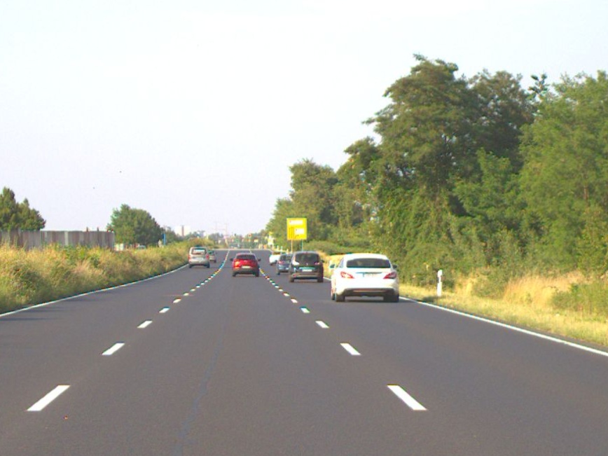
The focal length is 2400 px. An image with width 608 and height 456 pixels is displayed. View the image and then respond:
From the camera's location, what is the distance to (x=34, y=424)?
795 inches

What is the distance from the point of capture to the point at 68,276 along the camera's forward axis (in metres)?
72.2

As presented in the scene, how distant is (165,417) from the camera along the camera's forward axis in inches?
838

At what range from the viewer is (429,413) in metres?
21.8

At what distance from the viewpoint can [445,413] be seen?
71.5 feet

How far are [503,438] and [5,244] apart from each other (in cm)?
4871

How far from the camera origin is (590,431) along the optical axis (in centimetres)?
1969

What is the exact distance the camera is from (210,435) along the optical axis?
755 inches

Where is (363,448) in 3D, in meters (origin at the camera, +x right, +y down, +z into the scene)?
(0.45, 1.65, 18.05)

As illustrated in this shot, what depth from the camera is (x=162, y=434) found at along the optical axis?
19259 mm

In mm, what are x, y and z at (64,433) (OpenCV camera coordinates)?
(-1926, 1648, 19252)

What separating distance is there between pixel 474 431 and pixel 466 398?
4.42 m

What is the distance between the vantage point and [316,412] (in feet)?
71.3

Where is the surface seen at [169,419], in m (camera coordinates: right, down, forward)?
(-1.17, 1.65, 20.86)
